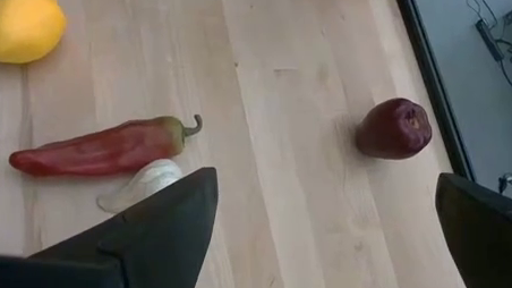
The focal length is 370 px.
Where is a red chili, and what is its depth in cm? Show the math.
Location: (114, 151)
Opposite edges: (29, 174), (200, 127)
Apparent size = √((200 - 29)² + (174 - 127)²) = 177 px
Real size ≈ 13.9 cm
Depth = focal length · real size / apparent size = 370 · 13.9 / 177 = 29.1 cm
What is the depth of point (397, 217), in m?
0.45
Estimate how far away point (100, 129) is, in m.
0.32
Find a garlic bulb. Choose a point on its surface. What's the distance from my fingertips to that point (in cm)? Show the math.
Where the fingertips would meet: pixel (334, 183), depth ≈ 10.9 cm
Garlic bulb: pixel (154, 177), depth ≈ 28.8 cm
Forward = object depth - fingertip depth = 28.8 - 10.9 = 17.9 cm
Right of the fingertips ≈ -12.3 cm
Down from the fingertips ≈ 2.6 cm
Total distance = √(forward² + right² + down²) = √(17.9² + (-12.3)² + 2.6²) = 21.9 cm
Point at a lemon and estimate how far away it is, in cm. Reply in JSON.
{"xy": [18, 27], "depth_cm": 27.0}
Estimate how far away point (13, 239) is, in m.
0.27
